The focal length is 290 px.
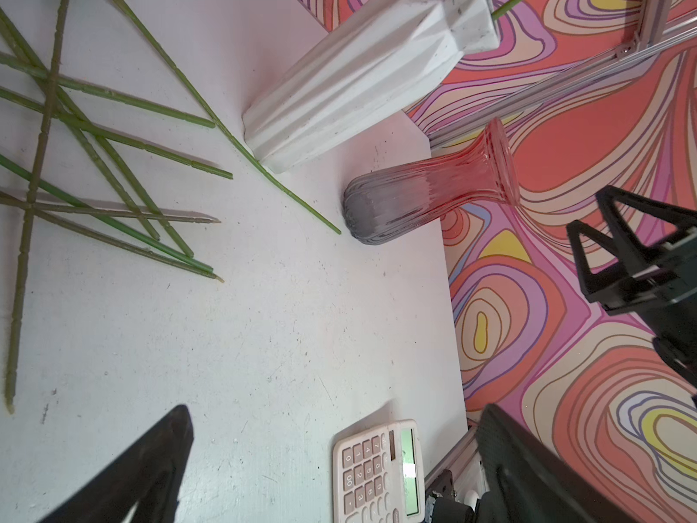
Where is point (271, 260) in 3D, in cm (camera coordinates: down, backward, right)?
(-0.1, -31.8, -8.5)

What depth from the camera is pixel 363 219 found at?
0.420 m

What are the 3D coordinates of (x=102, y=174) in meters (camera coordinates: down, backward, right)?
(-0.060, -0.205, -0.181)

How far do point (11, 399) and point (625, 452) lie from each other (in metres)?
0.870

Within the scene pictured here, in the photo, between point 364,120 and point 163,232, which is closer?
point 163,232

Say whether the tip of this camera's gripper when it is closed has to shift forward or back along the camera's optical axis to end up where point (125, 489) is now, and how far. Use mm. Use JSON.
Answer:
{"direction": "back", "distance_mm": 27}

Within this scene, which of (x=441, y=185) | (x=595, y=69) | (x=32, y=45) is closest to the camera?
(x=32, y=45)

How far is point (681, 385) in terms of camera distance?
1.795 ft

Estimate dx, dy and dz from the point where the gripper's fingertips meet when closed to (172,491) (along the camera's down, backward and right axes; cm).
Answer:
(1.4, 1.0, -4.7)

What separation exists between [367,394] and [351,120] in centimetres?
33.2

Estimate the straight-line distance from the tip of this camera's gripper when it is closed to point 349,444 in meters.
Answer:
0.300

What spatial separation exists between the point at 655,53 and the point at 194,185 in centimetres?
89.3

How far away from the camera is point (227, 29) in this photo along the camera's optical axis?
31.9 cm

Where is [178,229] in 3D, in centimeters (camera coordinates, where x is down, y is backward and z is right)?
(-2.6, -24.4, -14.6)

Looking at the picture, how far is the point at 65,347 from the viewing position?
17.8cm

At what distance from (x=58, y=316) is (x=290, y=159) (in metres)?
0.231

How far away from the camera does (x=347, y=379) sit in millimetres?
388

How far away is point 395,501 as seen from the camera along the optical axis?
0.384 meters

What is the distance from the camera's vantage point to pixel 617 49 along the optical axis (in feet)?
2.059

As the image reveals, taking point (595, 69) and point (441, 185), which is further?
point (595, 69)

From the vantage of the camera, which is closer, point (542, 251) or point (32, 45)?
point (32, 45)

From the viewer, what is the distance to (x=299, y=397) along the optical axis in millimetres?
319

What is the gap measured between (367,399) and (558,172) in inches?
25.50

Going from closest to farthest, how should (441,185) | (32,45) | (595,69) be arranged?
(32,45), (441,185), (595,69)

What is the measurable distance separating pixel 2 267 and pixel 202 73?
0.226 metres

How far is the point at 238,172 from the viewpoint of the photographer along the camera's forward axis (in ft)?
0.994

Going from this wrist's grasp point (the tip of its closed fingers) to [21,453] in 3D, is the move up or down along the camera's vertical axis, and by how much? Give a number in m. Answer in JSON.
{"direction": "down", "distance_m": 0.051}
